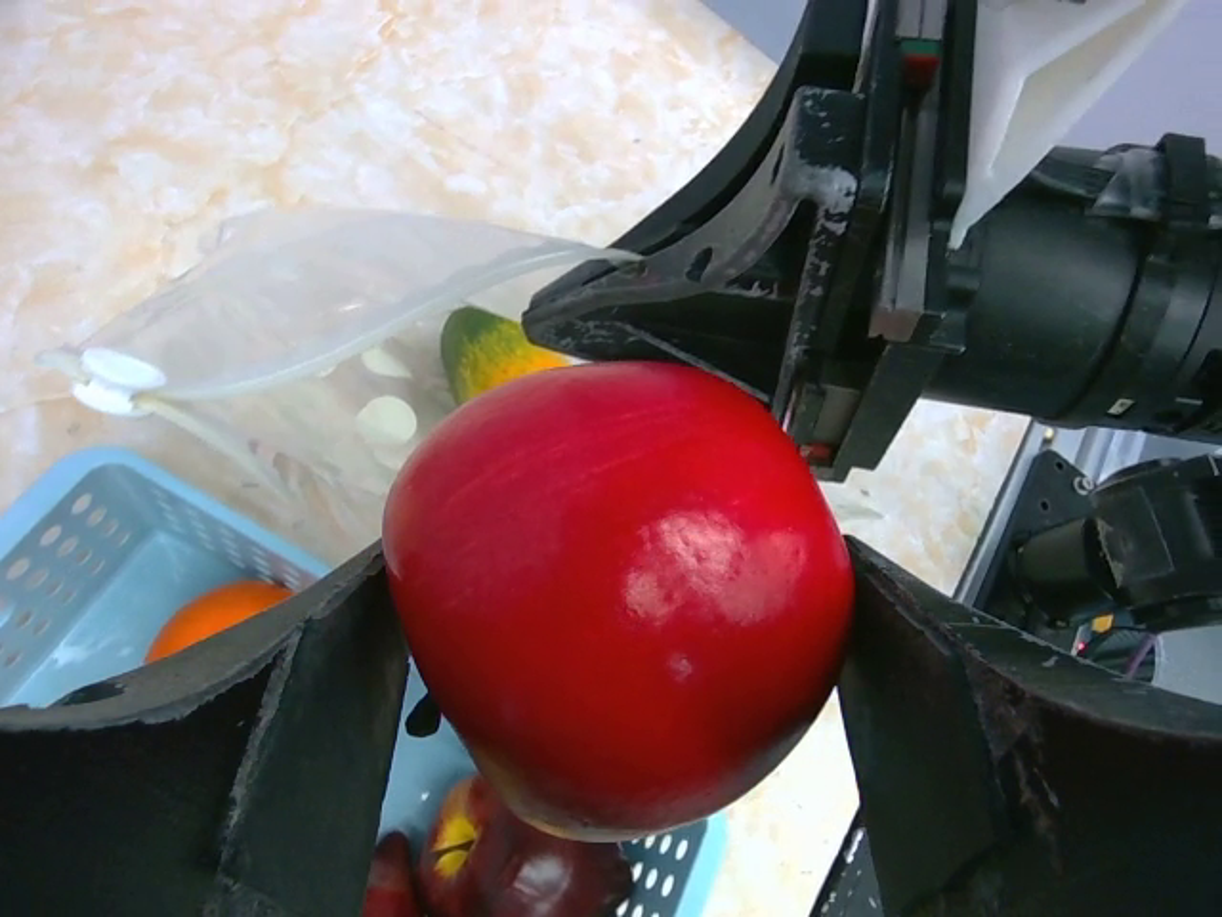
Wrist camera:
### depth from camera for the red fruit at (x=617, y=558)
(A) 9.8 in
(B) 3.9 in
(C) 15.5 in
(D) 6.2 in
B

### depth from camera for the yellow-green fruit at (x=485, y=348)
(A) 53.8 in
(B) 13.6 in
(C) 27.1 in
B

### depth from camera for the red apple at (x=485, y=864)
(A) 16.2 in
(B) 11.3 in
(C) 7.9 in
B

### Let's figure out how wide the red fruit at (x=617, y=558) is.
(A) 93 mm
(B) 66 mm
B

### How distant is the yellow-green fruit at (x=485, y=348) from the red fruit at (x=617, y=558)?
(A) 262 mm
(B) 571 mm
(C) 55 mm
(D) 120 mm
A

